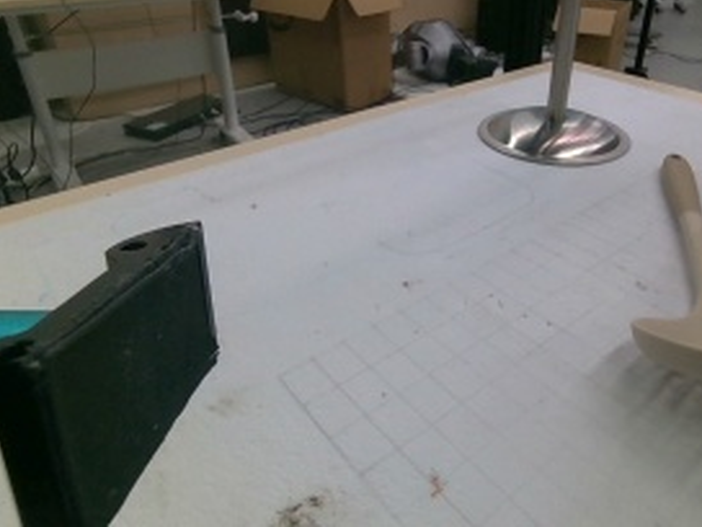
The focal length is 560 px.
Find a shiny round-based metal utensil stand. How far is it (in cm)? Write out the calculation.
Location: (589, 143)
Edges: (481, 135), (625, 135)
Apparent size = 625 - 481 = 144 px
Physical size: about 14.3 cm
Depth = focal length * physical size / apparent size = 560 * 14.3 / 144 = 55.6 cm
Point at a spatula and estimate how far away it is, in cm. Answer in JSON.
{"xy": [692, 342], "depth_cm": 24.2}
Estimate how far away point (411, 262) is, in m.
0.365
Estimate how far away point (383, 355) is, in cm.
29.2
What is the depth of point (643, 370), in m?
0.284
